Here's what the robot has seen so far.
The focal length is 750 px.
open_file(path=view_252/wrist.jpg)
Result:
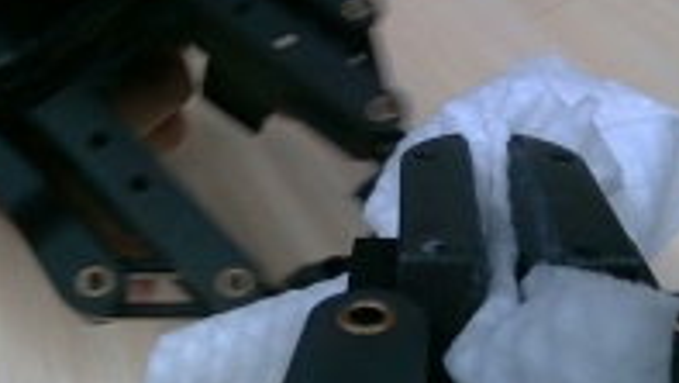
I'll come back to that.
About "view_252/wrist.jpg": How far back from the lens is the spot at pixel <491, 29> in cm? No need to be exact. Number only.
26
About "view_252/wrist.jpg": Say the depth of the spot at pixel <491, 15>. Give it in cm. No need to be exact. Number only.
27
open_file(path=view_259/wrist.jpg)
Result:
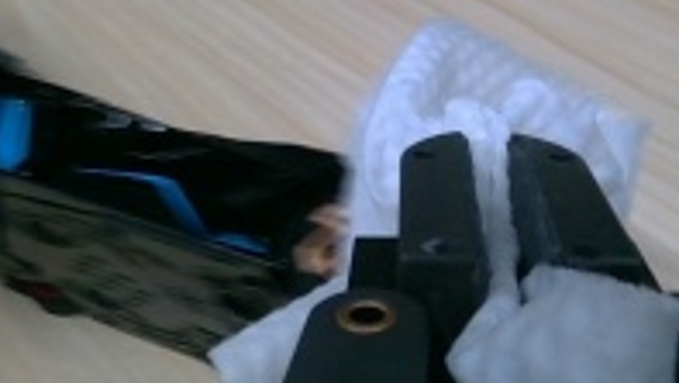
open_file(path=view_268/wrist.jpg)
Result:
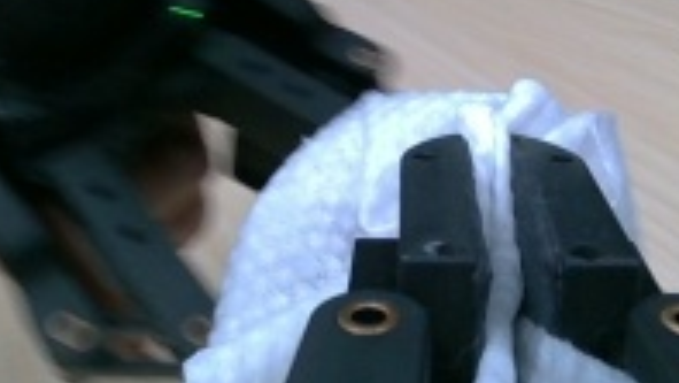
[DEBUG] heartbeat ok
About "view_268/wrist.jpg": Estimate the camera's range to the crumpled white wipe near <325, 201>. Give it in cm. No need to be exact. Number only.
10
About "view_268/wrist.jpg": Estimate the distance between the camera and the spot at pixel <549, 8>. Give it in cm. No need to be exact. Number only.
49
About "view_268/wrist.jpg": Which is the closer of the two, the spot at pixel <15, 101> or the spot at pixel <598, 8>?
spot at pixel <15, 101>
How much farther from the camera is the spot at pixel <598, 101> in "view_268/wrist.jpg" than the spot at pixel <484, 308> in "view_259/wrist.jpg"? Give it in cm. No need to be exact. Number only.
32
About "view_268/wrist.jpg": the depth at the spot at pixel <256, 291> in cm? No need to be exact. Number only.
10
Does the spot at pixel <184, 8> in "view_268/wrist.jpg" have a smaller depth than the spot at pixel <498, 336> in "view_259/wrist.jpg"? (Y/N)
N.
